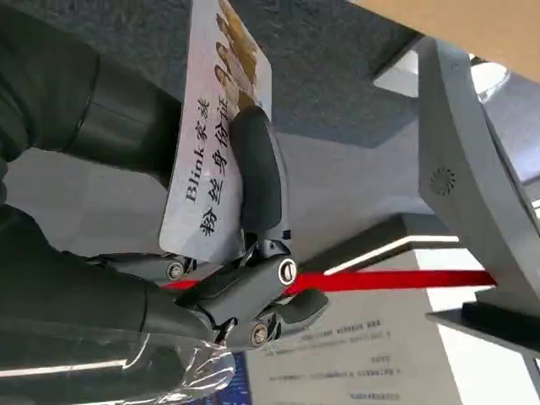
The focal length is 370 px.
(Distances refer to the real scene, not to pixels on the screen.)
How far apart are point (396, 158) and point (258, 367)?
383.5 cm

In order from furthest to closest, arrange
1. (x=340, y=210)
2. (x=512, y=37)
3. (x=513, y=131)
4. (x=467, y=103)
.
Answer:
1. (x=340, y=210)
2. (x=513, y=131)
3. (x=467, y=103)
4. (x=512, y=37)

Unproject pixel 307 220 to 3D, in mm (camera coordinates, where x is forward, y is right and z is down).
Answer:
(3048, 310, 151)

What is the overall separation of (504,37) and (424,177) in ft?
3.481

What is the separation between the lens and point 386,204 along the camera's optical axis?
3.033 m

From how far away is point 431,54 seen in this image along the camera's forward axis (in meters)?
1.337

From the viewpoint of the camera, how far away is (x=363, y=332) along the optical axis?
3471 mm

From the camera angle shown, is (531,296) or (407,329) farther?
(407,329)

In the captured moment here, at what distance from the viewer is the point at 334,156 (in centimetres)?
212.2

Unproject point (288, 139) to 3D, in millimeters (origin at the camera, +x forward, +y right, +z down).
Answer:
(1879, 92, -322)

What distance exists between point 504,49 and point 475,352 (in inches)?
129.75

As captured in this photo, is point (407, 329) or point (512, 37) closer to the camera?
point (512, 37)

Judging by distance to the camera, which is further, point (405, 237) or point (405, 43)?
point (405, 237)

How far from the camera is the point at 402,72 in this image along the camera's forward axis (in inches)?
59.09

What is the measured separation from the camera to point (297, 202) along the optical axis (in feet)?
8.709

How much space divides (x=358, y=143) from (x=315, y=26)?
874 millimetres

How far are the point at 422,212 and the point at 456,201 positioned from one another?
2.367m

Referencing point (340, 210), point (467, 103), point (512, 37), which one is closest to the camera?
point (512, 37)

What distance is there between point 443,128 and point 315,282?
783 mm

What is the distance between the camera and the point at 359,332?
3.510 m

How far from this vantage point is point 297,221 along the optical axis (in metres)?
3.034

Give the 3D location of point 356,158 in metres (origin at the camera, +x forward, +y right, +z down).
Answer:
(2.182, 0.512, -0.263)

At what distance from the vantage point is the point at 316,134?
1.878 meters
